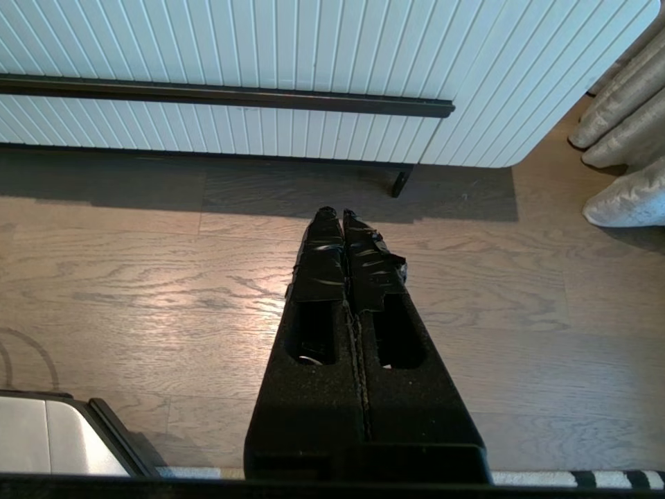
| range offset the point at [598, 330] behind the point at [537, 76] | 228 mm |
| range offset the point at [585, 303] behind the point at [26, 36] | 312 mm |
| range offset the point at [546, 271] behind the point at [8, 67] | 287 mm |
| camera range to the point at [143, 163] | 774 mm |
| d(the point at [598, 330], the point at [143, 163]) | 816 mm |
